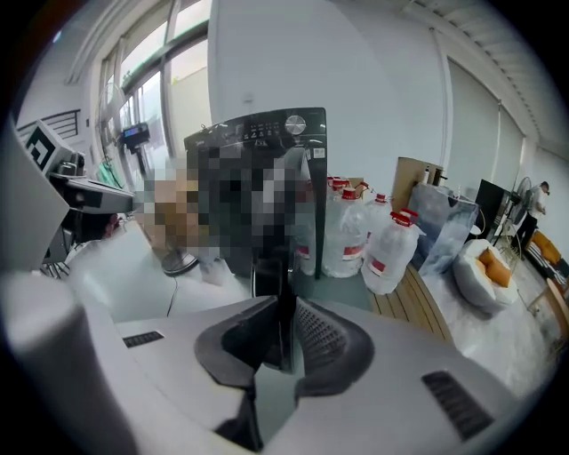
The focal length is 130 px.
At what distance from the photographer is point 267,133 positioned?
408 millimetres

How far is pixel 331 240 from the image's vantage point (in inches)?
27.03

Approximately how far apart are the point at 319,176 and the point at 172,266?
1.35 metres

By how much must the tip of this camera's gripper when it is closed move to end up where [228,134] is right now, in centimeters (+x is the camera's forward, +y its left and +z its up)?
(31.2, 21.7, 40.1)

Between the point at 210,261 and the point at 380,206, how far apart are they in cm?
141.0

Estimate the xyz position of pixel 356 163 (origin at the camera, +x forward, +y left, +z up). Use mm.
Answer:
(1098, -627, 599)

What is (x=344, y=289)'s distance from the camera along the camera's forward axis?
74.7cm

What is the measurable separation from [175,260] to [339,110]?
6.457 ft

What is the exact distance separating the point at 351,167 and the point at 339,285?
1.03 meters

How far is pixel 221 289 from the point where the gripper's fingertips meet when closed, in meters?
0.92

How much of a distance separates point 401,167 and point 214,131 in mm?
1529

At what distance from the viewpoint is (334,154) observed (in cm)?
108.9

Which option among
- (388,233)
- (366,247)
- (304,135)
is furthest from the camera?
(366,247)

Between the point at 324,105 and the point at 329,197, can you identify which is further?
the point at 324,105

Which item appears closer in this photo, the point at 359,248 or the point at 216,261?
the point at 359,248

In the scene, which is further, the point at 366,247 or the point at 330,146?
the point at 330,146

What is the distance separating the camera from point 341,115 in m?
0.91

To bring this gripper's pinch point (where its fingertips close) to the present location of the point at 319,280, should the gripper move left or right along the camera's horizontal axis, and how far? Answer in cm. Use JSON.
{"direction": "right", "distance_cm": 20.8}

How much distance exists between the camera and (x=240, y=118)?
0.39m

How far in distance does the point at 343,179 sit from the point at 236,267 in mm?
927

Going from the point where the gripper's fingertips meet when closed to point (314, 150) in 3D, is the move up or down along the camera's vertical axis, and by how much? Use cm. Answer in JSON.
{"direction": "up", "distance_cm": 32.3}

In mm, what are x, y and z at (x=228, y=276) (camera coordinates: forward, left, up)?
(906, 434, -360)

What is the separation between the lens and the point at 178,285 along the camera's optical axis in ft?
2.70

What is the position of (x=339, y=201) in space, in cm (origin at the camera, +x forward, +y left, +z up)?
(66.0, -26.1, 13.6)

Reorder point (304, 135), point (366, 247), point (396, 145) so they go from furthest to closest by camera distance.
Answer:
point (396, 145) → point (366, 247) → point (304, 135)

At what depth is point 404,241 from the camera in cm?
57.4

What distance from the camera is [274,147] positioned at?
16.91 inches
